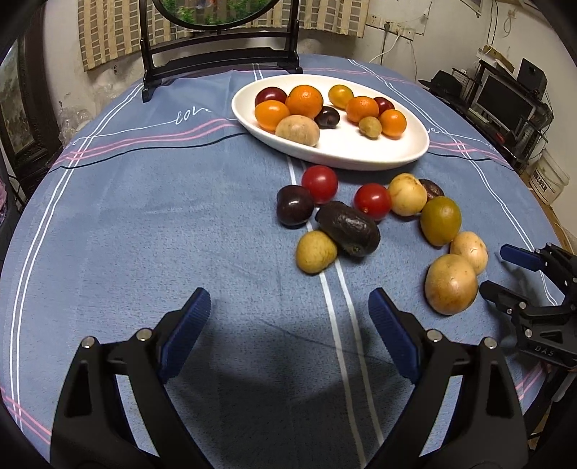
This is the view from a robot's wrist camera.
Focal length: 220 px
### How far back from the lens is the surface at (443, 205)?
14.8 centimeters

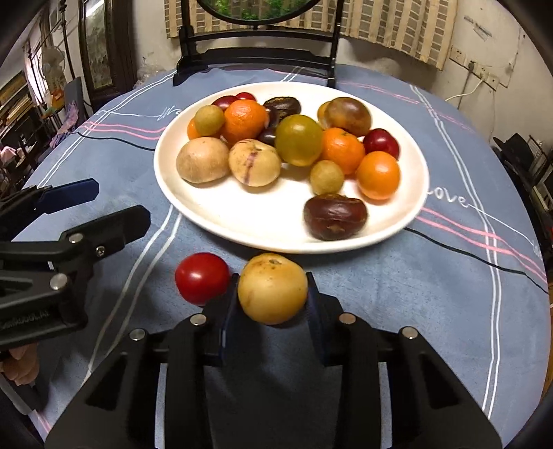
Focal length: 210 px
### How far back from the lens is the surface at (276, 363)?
10.1 centimeters

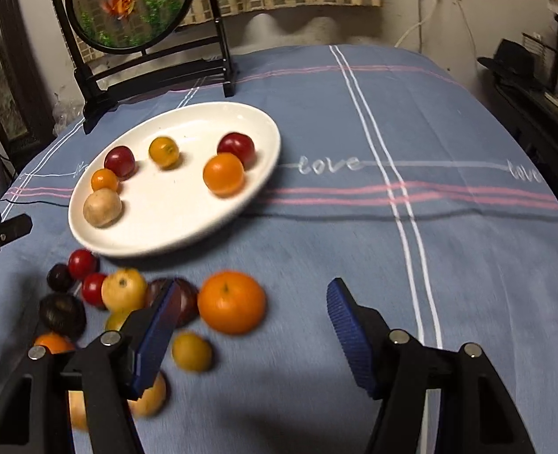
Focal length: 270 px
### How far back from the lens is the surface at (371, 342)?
7.6 centimeters

